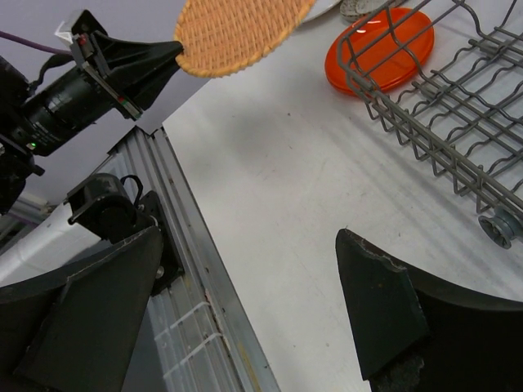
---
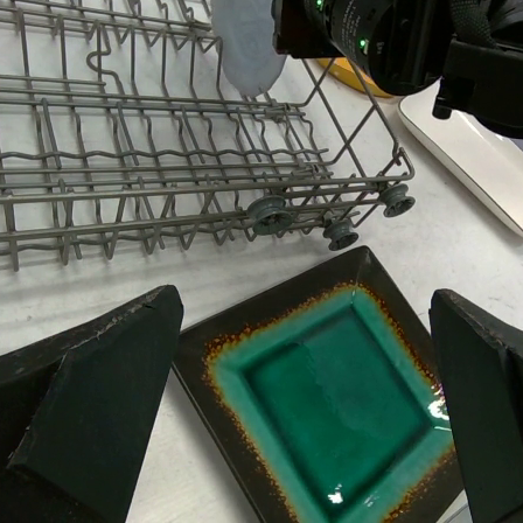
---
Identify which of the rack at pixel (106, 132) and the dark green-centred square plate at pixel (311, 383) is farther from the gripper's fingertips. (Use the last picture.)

the rack

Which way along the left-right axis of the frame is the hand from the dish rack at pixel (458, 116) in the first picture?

left

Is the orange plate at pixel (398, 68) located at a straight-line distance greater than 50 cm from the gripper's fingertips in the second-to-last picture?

no

